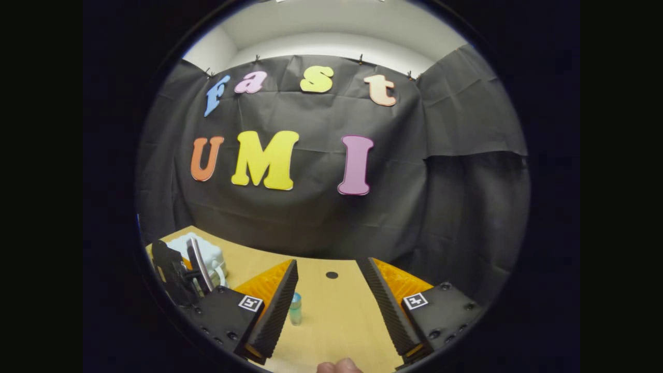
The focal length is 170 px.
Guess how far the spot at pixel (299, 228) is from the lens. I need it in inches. The depth is 30 inches.
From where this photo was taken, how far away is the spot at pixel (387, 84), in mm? It's roughly 836 millimetres from the lens.
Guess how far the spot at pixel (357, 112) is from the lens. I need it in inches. 31 inches from the camera.
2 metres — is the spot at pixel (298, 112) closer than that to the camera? Yes
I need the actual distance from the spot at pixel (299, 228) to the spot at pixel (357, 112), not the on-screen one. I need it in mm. 736 millimetres
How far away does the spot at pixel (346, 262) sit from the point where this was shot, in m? It's about 0.75 metres away.
